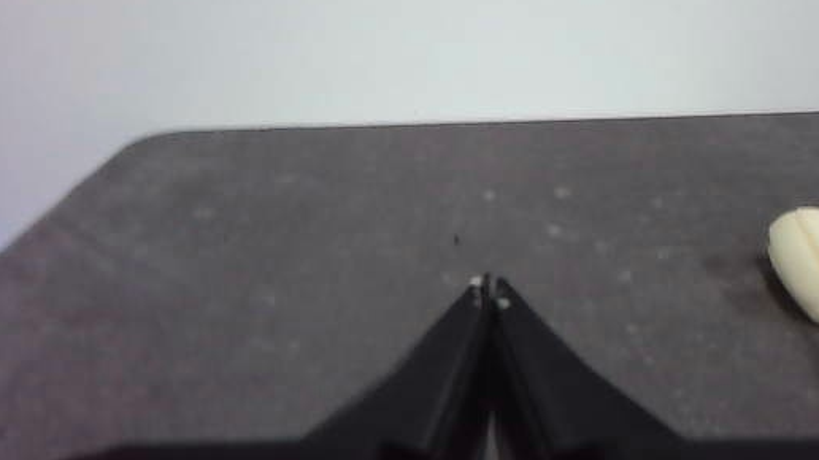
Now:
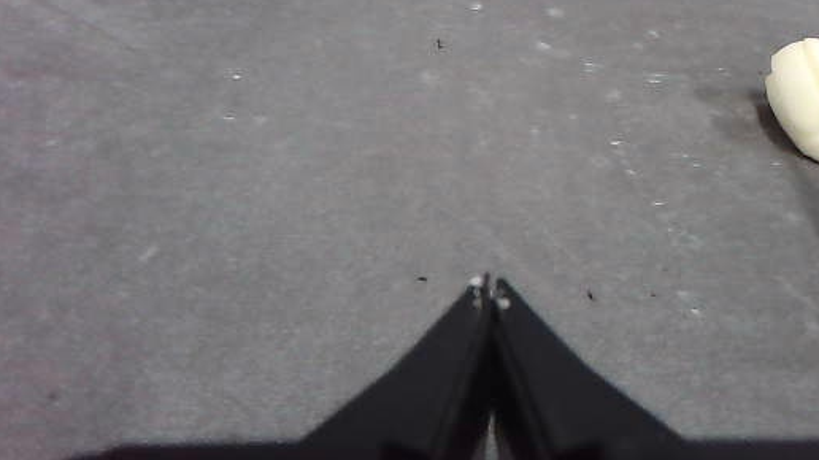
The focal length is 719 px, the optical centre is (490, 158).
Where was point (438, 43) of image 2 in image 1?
[456, 239]
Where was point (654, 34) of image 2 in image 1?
[658, 205]
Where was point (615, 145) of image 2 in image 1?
[631, 332]
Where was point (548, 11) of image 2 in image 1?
[557, 193]
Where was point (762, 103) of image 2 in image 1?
[769, 270]
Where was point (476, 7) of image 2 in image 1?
[489, 196]
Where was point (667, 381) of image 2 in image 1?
out of view
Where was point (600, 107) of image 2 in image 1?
[613, 291]
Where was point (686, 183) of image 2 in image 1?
[703, 367]
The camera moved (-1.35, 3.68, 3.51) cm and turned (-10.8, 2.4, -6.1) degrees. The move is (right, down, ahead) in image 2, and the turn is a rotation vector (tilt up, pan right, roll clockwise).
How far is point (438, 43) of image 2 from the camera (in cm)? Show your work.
In image 1: (456, 239)
Lens distortion: small
Corrected for the turn = (456, 239) rotated by (10.8, -2.4, 6.1) degrees = (425, 98)
Parallax in y = 98 - 43 = 55 px
Pixels from centre = 98 - 158 = -60 px
Depth = (focal length * move down - pixels from centre * move ahead) / parallax = (719 * 3.68 - (-60) * 3.51) / 55 = (2645.92 - (-210.6)) / 55 = 2856.52 / 55 = 51.9 cm
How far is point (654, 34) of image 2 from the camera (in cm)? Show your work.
In image 1: (658, 205)
Lens distortion: small
Corrected for the turn = (658, 205) rotated by (10.8, -2.4, 6.1) degrees = (628, 85)
Parallax in y = 85 - 34 = 51 px
Pixels from centre = 85 - 158 = -73 px
Depth = (focal length * move down - pixels from centre * move ahead) / parallax = (719 * 3.68 - (-73) * 3.51) / 51 = (2645.92 - (-256.23)) / 51 = 2902.15 / 51 = 56.9 cm
